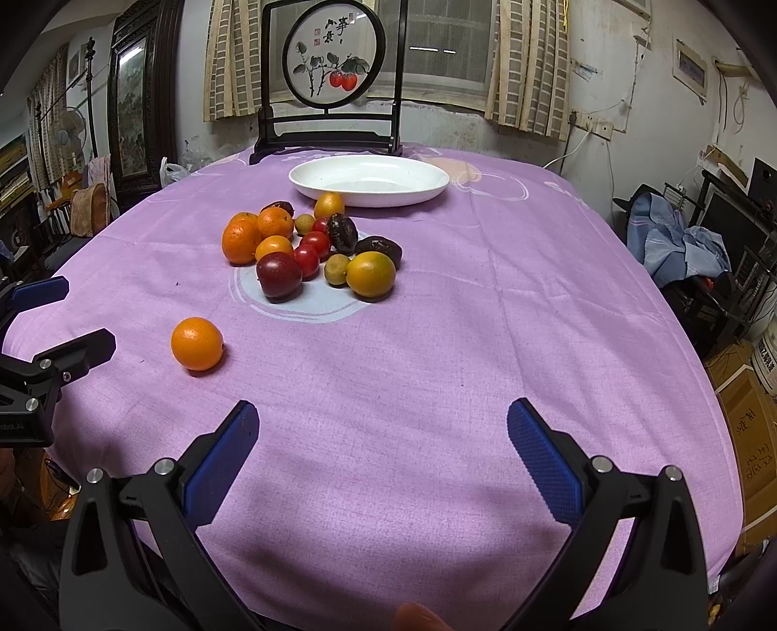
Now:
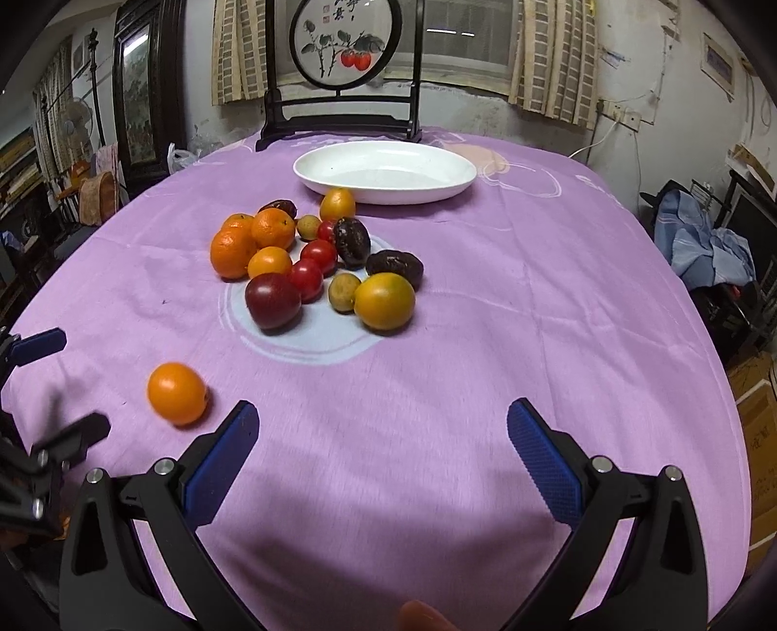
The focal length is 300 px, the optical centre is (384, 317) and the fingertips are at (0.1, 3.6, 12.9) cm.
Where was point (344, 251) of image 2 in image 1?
[336, 240]
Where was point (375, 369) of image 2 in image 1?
[363, 325]
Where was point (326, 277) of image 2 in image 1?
[321, 262]
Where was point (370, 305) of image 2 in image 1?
[358, 275]
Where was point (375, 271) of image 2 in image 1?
[362, 251]
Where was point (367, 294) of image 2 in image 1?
[356, 267]
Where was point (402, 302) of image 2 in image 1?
[385, 273]
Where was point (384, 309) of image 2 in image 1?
[369, 278]
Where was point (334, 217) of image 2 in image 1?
[327, 215]
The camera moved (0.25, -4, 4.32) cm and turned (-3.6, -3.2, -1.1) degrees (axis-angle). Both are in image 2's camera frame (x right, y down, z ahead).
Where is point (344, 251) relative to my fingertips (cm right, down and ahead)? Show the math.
Same point in image 1: (336, 240)
Lens distortion: small
With the camera's turn undone = (336, 240) rotated by (3.6, 3.2, 1.1) degrees = (354, 219)
Shift in y = 219 − 251 = -32 px
Pixels from centre = 219 − 317 = -98 px
Depth = (focal length × move down − pixels from centre × move ahead) / shift = (300 × (-4) − (-98) × 4.32) / (-32) = (-1200 − (-423.36)) / (-32) = -776.64 / (-32) = 24.3 cm
Right of the camera ≈ -3.4 cm
Down from the camera ≈ -5.4 cm
From the fingertips = (right, down, depth) − fingertips = (-3.4, -5.4, 24.3) − (0.1, 3.6, 12.9) = (-3.5, -9.0, 11.4) cm
Between the fingers? no
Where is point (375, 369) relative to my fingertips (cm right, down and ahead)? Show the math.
Same point in image 1: (363, 325)
Lens distortion: small
With the camera's turn undone = (363, 325) rotated by (3.6, 3.2, 1.1) degrees = (380, 306)
Shift in y = 306 − 369 = -63 px
Pixels from centre = 306 − 317 = -11 px
Depth = (focal length × move down − pixels from centre × move ahead) / shift = (300 × (-4) − (-11) × 4.32) / (-63) = (-1200 − (-47.52)) / (-63) = -1152.48 / (-63) = 18.3 cm
Right of the camera = (x − centre x) × depth / focal length = (375 − 384) × 18.3 / 300 = -0.5 cm
Down from the camera = (y − centre y) × depth / focal length = (369 − 317) × 18.3 / 300 = 3.2 cm
From the fingertips = (right, down, depth) − fingertips = (-0.5, 3.2, 18.3) − (0.1, 3.6, 12.9) = (-0.6, -0.4, 5.4) cm
Between the fingers? no
